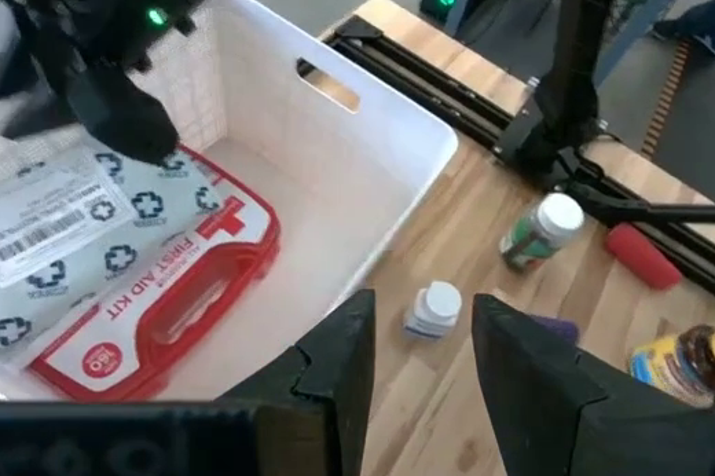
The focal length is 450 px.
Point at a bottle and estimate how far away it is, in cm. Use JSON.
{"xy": [545, 229], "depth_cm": 52.8}
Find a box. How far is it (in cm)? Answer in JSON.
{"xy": [340, 164], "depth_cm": 51.9}
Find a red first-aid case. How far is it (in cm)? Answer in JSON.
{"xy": [107, 362], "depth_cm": 37.1}
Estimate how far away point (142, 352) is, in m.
0.383
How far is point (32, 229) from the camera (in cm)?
32.9
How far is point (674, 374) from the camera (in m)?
0.502
